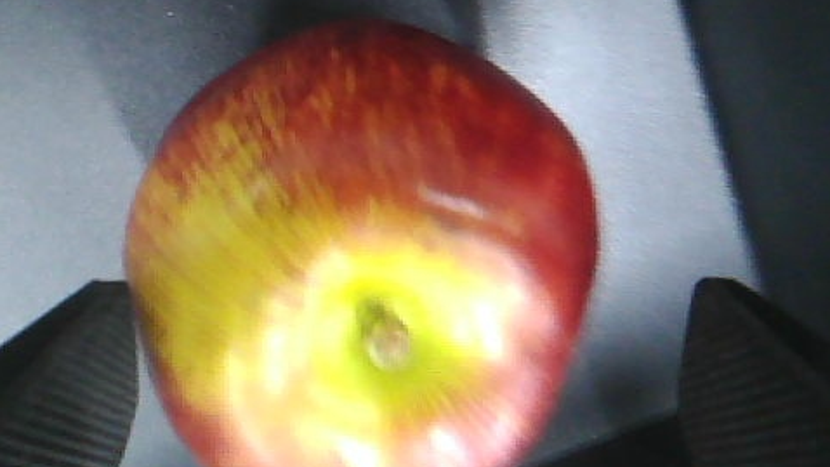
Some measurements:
[request] Which way should you move, and how far in each direction, so you point directly at the apple at (x=362, y=254) in cm?
[reply] Left: 1 cm, then up: 2 cm
